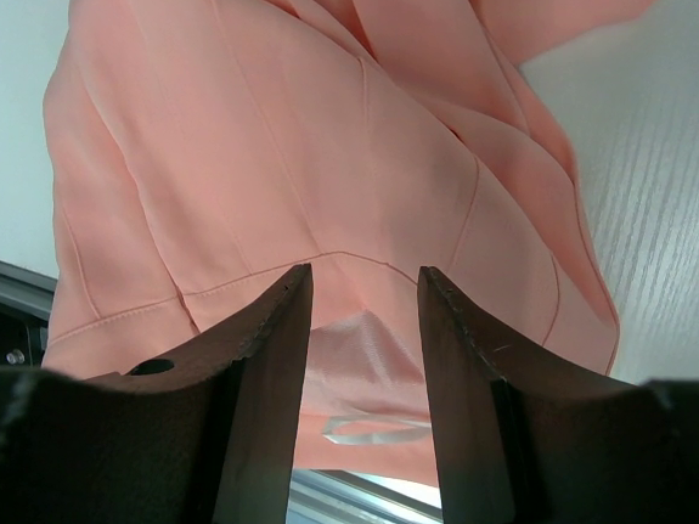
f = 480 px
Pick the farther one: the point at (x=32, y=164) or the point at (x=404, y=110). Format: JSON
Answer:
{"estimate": "point at (x=32, y=164)"}
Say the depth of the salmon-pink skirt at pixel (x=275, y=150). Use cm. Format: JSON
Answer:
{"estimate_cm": 20.6}
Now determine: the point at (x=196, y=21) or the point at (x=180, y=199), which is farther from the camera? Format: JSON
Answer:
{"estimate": "point at (x=180, y=199)"}
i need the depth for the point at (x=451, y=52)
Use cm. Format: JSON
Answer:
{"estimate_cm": 20.1}
